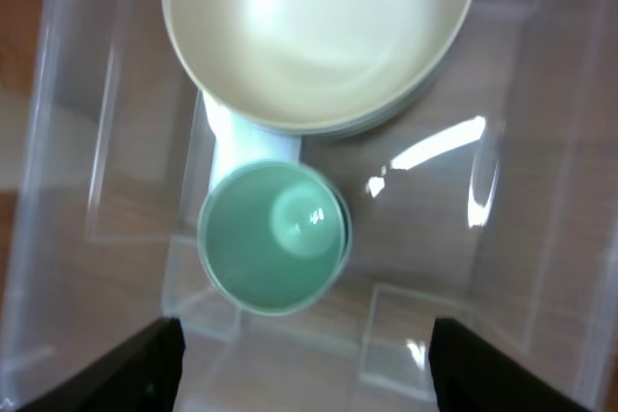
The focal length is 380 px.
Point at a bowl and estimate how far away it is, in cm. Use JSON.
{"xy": [310, 58], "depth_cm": 26.4}
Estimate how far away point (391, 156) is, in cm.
28.4
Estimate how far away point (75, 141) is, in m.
0.218
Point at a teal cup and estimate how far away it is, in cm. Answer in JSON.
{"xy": [273, 231], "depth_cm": 26.8}
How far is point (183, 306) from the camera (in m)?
0.330
